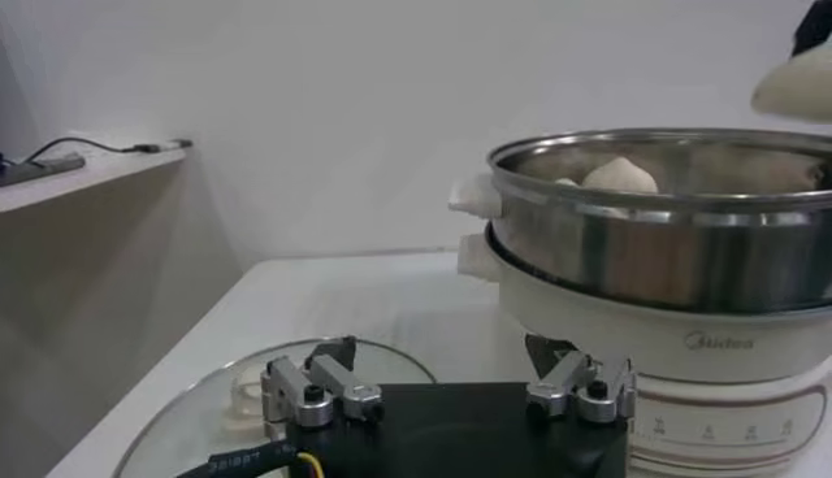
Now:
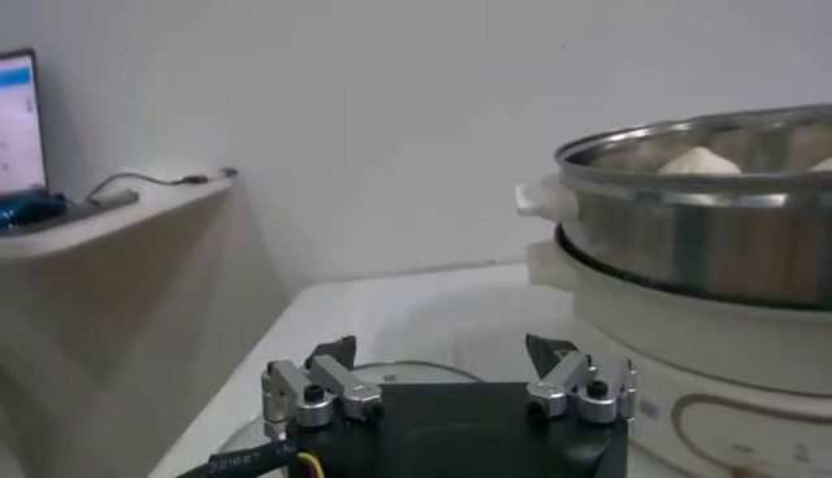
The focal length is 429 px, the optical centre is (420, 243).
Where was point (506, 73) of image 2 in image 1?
[463, 68]
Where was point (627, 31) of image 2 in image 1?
[577, 39]
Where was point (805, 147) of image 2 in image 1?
[707, 165]
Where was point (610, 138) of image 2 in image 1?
[541, 142]
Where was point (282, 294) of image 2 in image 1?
[234, 267]
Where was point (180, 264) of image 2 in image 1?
[129, 231]
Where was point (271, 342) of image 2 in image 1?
[220, 315]
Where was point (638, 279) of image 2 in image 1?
[545, 275]
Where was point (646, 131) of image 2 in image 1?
[574, 139]
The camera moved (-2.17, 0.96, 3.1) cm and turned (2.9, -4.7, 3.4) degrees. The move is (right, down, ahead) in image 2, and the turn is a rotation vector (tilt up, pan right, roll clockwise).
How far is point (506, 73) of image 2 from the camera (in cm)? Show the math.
Same point in image 1: (463, 68)
Lens distortion: small
Without the rotation = (463, 68) rotated by (-2.9, 4.7, -3.4) degrees = (488, 88)
Shift in x = 488 - 506 = -18 px
Pixels from centre = 488 - 420 = 68 px
Depth = (focal length * move right - pixels from centre * move ahead) / shift = (429 * (-2.17) - 68 * 3.1) / (-18) = (-930.93 - 210.8) / (-18) = -1141.73 / (-18) = 63.4 cm
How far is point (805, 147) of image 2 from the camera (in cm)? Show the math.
Same point in image 1: (707, 165)
Lens distortion: small
Without the rotation = (707, 165) rotated by (-2.9, 4.7, -3.4) degrees = (753, 164)
Shift in x = 753 - 805 = -52 px
Pixels from centre = 753 - 420 = 333 px
Depth = (focal length * move right - pixels from centre * move ahead) / shift = (429 * (-2.17) - 333 * 3.1) / (-52) = (-930.93 - 1032.3) / (-52) = -1963.23 / (-52) = 37.8 cm
